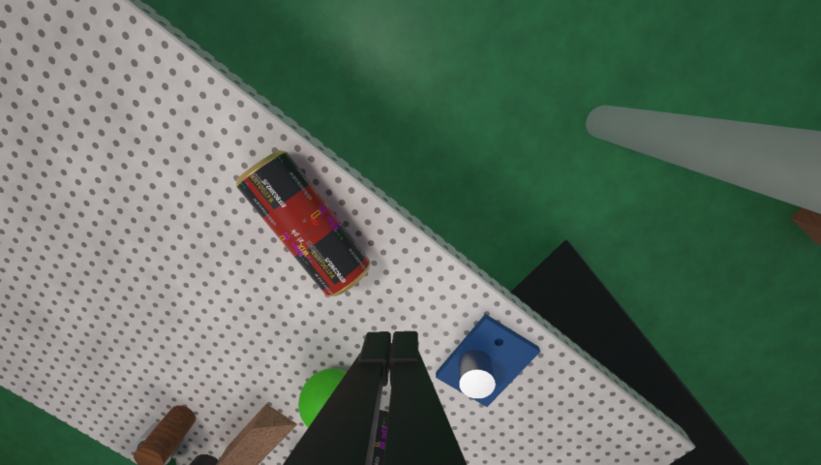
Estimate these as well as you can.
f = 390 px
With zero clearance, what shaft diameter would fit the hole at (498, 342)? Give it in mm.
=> 9
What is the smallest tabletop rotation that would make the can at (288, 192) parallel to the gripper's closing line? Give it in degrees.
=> 57
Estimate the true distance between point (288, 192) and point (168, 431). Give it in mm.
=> 341
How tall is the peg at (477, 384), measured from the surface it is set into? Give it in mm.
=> 32
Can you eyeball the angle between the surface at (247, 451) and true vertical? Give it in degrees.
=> 52
